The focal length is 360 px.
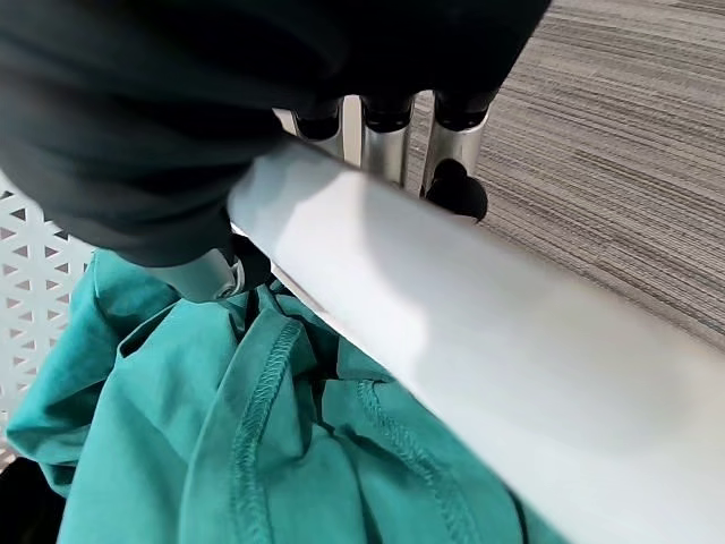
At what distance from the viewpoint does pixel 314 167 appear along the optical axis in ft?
0.25

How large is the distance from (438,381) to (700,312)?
64.5 cm

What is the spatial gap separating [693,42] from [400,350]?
92.9 centimetres

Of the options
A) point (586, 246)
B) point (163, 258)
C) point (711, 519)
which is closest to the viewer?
point (711, 519)

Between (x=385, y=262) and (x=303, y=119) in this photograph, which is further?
(x=303, y=119)

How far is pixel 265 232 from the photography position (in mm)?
81

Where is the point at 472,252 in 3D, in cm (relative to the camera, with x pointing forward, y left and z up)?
(6.2, -2.2, 0.6)

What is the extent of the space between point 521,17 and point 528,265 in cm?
4.4

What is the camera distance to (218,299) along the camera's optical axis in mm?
101

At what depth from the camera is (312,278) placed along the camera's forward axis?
0.08 meters

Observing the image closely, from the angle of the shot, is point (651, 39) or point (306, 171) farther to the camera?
point (651, 39)

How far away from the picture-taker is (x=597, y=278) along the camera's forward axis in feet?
1.85

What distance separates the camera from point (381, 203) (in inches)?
2.71

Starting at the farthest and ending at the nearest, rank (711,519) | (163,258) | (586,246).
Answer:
(586,246)
(163,258)
(711,519)

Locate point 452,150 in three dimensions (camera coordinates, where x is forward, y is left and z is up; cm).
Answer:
(10.9, -3.3, 4.2)

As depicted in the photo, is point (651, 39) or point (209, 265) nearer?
point (209, 265)

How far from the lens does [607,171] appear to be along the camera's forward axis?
0.61 meters

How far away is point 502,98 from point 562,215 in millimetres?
299

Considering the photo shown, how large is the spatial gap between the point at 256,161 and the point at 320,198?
0.69 inches

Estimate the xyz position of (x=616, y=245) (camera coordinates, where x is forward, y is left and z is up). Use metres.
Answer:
(0.567, -0.428, 0.070)

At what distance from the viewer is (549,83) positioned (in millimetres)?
708

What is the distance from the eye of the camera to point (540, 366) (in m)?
0.05

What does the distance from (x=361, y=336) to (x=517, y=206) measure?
26.98 inches
